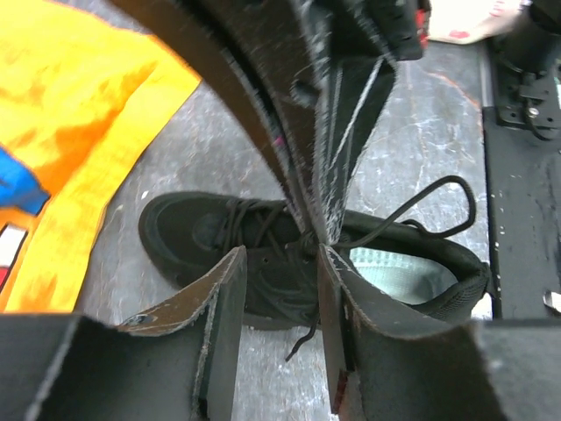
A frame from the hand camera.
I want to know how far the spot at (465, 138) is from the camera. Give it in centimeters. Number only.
38.3

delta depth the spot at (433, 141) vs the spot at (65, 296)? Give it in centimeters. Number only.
10.1

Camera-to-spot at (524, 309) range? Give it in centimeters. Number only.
31.0

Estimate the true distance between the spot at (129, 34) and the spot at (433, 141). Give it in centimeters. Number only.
38.8

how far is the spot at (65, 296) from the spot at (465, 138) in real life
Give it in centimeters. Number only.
42.6

